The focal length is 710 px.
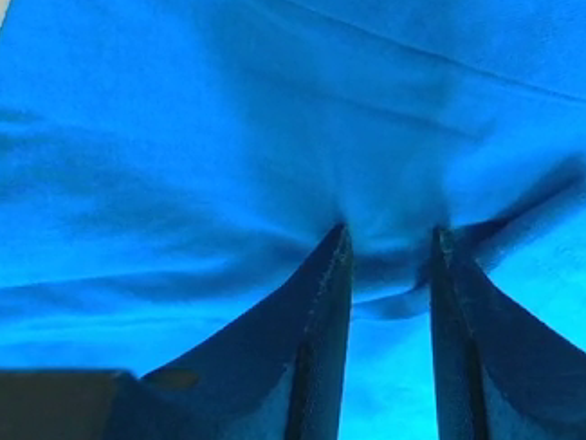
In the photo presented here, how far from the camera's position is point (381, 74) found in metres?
0.110

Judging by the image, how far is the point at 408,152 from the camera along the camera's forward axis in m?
0.127

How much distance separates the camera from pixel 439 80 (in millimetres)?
112

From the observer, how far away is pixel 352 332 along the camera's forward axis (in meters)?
0.177

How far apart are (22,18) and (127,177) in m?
0.036

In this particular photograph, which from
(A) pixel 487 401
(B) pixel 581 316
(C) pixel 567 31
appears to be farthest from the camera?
(B) pixel 581 316

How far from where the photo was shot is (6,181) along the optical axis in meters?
0.130

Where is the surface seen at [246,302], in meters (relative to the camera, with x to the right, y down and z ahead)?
(-0.010, 0.018, 0.161)

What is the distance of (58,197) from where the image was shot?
0.134 m

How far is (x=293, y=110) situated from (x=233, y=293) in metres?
0.054

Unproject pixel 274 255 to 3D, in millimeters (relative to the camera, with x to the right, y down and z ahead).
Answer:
(-3, 7, 150)

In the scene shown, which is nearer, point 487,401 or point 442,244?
point 487,401

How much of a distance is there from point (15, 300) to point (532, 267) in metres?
0.112

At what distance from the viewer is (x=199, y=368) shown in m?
0.081

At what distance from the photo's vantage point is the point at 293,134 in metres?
0.123

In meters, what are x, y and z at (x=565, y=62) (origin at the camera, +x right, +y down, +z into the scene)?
(0.044, -0.025, 0.108)

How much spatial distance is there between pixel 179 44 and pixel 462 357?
6.1cm

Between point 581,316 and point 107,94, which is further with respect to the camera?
point 581,316

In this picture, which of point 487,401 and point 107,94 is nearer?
point 487,401

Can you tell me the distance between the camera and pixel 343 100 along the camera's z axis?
11.6 centimetres

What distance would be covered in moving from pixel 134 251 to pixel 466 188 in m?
0.067

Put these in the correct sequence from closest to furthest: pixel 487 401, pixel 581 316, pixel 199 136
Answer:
pixel 487 401
pixel 199 136
pixel 581 316
